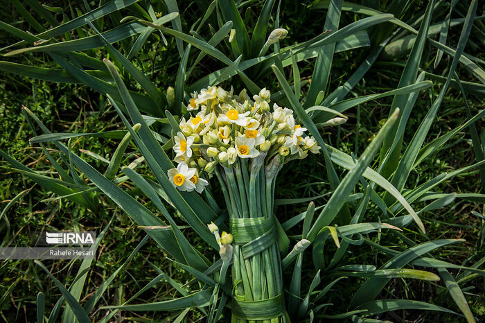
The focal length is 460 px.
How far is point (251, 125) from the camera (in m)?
0.54
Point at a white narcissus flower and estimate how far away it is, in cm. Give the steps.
Position in the image: (235, 117)
Edges: (219, 116), (247, 118)
Size in pixels = √((247 − 219)² + (118 − 116)²) = 28 px
Physical size ≈ 3.3 cm
Distance from the camera = focal length × physical size / size in pixels = 460 × 3.3 / 28 = 54.2 cm
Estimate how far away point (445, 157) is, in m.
0.70
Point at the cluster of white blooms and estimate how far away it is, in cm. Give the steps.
Position in the image: (233, 134)
Edges: (174, 146), (305, 128)
Size in pixels = √((305 − 174)² + (146 − 128)²) = 132 px
Physical size ≈ 15.7 cm
Distance from the camera = focal length × physical size / size in pixels = 460 × 15.7 / 132 = 54.7 cm
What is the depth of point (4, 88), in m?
0.72
